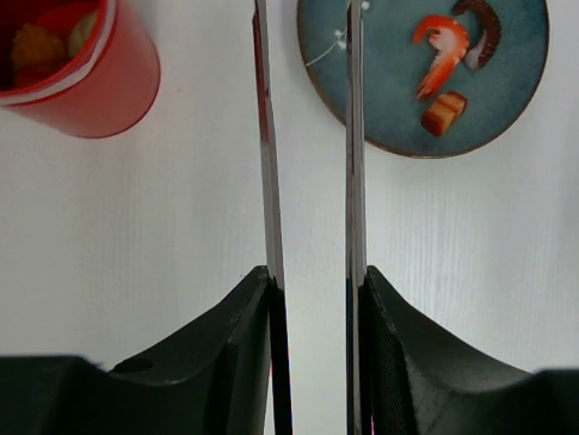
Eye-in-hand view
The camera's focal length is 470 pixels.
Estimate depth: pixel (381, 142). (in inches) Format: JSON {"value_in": 14.5}
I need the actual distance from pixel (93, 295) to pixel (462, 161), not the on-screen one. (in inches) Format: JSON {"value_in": 12.9}
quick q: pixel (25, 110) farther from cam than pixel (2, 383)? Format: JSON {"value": true}
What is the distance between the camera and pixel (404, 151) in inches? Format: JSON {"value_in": 14.6}
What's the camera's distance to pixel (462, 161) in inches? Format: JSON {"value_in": 15.7}
